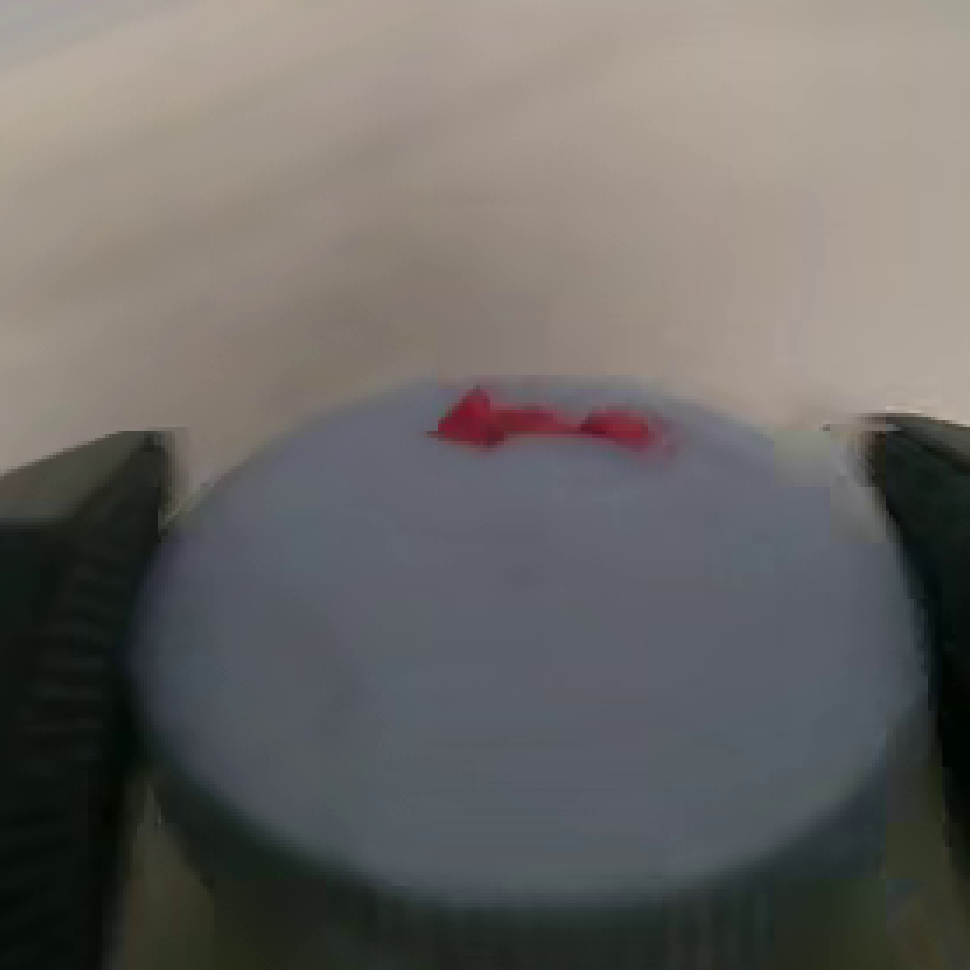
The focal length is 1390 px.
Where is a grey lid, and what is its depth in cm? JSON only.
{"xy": [527, 656], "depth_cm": 7.9}
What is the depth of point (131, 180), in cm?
14.5
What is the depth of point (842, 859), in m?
0.073
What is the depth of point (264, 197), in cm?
14.2
